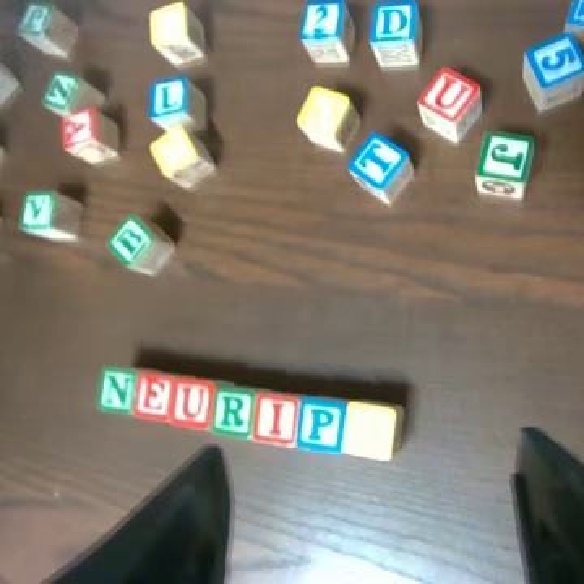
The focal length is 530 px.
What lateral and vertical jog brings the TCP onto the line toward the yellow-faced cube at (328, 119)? Needs 2.2 centimeters left and 2.8 centimeters up to point at the yellow-faced cube at (328, 119).
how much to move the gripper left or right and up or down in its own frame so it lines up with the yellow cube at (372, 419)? In the tool frame, pointing the fingers straight at the yellow cube at (372, 419) calls for a shift of 0.7 centimeters right and 13.0 centimeters down.
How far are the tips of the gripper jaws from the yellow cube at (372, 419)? The yellow cube at (372, 419) is 22.4 centimeters away.
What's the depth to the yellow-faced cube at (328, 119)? About 35.6 centimeters.
